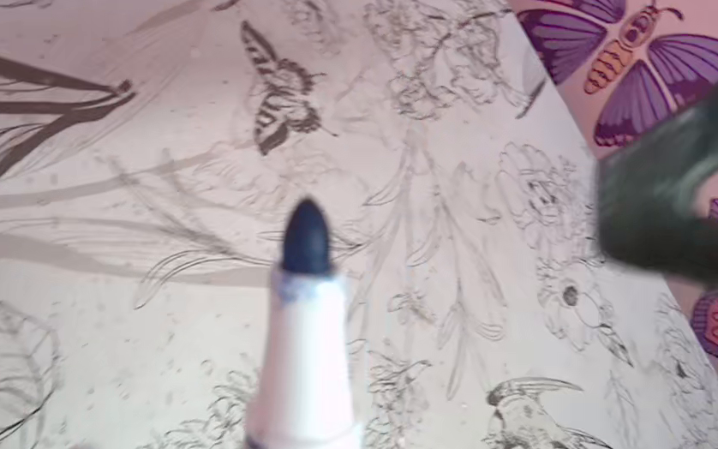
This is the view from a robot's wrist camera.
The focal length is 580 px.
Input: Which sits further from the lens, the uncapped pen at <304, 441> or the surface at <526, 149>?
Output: The surface at <526, 149>.
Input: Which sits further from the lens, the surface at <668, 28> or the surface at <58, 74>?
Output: The surface at <668, 28>.
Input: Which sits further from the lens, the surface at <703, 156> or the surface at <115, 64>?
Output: The surface at <115, 64>.
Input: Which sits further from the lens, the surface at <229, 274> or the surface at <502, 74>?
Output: The surface at <502, 74>.
